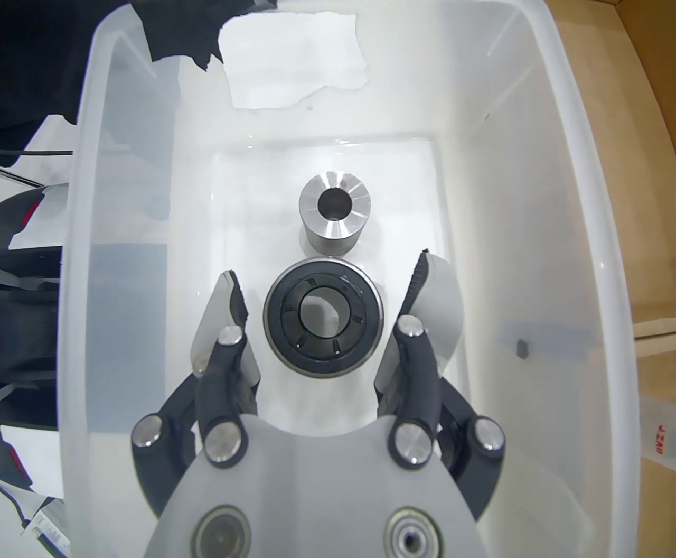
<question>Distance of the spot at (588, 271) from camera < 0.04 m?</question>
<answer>no</answer>
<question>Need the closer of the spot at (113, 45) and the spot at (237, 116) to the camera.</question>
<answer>spot at (113, 45)</answer>
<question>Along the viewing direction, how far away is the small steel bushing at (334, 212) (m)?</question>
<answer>0.133</answer>
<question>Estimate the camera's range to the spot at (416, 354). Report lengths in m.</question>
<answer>0.078</answer>
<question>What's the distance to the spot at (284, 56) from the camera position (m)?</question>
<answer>0.125</answer>
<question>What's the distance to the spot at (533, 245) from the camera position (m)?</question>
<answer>0.117</answer>
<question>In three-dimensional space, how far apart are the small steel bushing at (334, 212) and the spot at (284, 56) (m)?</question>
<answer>0.083</answer>
